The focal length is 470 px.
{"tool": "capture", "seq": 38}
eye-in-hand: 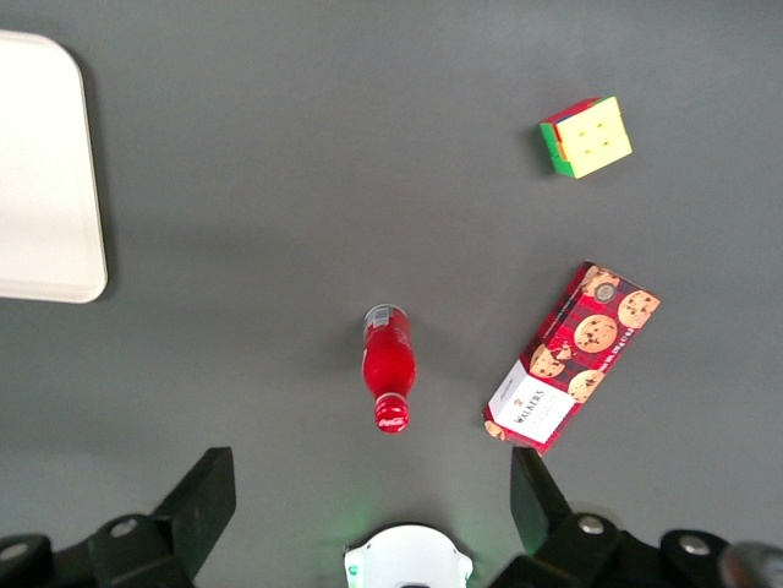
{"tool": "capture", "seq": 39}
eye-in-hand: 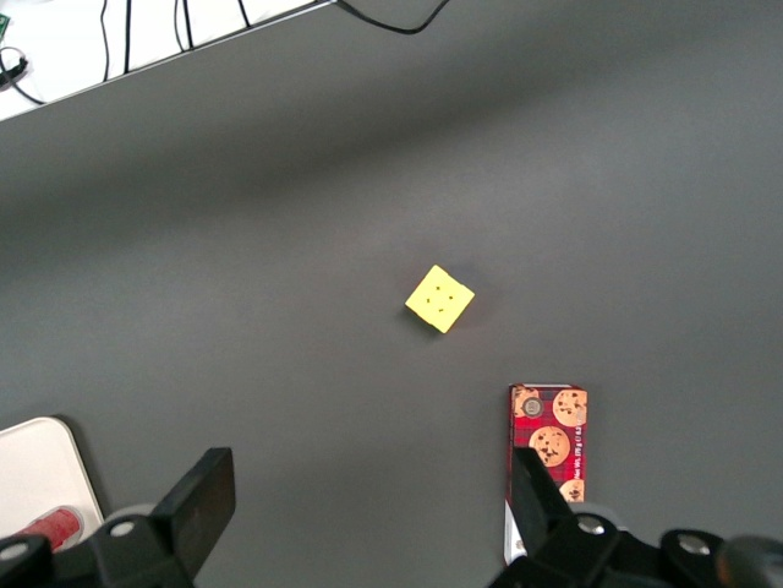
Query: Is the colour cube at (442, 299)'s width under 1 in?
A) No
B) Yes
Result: A)
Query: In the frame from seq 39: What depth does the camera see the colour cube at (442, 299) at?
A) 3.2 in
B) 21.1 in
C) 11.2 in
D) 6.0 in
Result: B)
